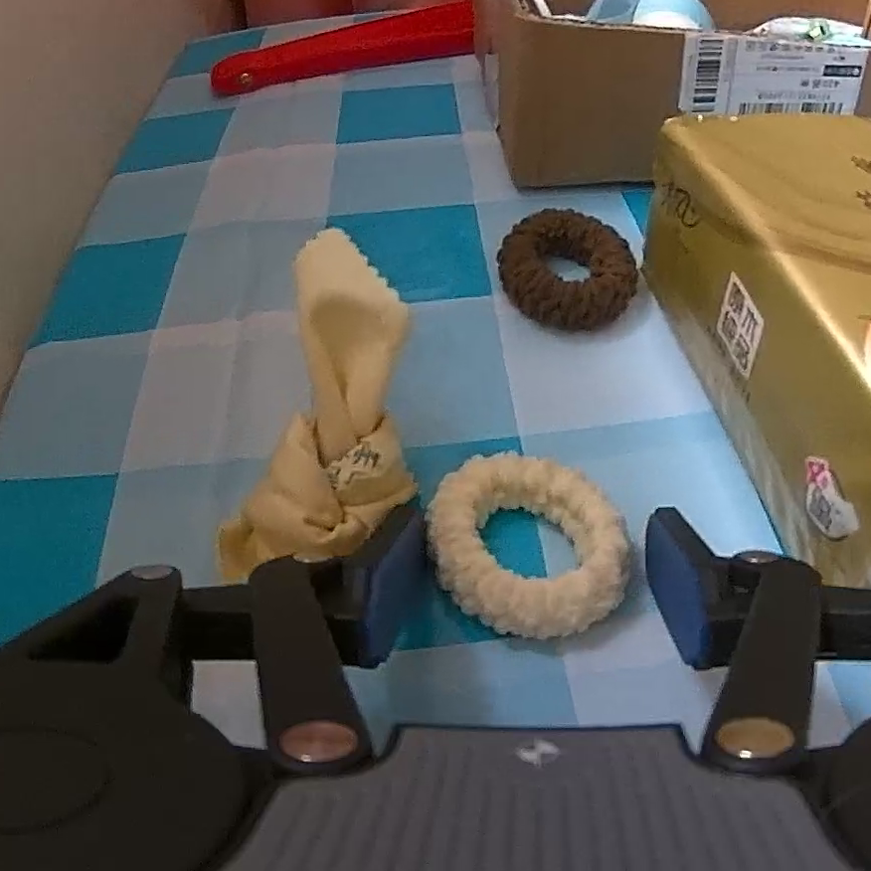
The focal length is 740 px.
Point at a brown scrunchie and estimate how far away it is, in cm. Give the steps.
Position in the image: (553, 234)
Opposite edges: (504, 239), (629, 301)
Apparent size = sqrt((629 - 504)^2 + (301 - 239)^2) = 140 px
True size: about 4.4 cm
Distance from the camera = focal length * true size / apparent size = 740 * 4.4 / 140 = 23.3 cm
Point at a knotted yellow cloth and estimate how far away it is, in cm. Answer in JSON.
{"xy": [337, 471], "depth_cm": 15.7}
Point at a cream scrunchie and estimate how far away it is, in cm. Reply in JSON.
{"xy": [508, 602], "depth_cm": 14.4}
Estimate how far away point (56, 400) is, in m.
0.195
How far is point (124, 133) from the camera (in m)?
0.316
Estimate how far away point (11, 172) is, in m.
0.207
